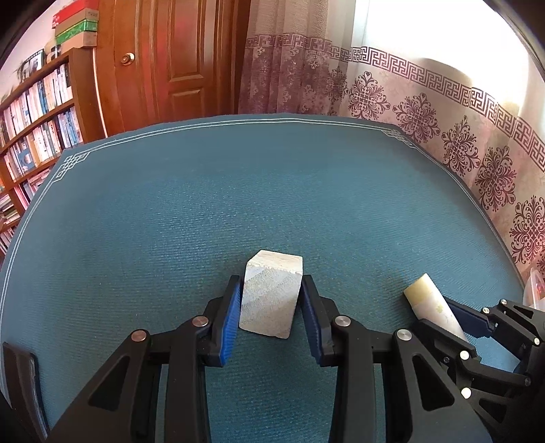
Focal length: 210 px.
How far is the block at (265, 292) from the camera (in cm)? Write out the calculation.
Actual size ≈ 3.0 cm
Endpoints: (242, 289), (297, 298)
Size in the image = √((297 - 242)² + (298 - 289)²) = 56 px
Distance = focal length × actual size / size in the image = 210 × 3.0 / 56 = 11.2 cm
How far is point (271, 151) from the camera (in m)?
0.247
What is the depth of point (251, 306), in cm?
11.1
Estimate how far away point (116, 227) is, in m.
0.151
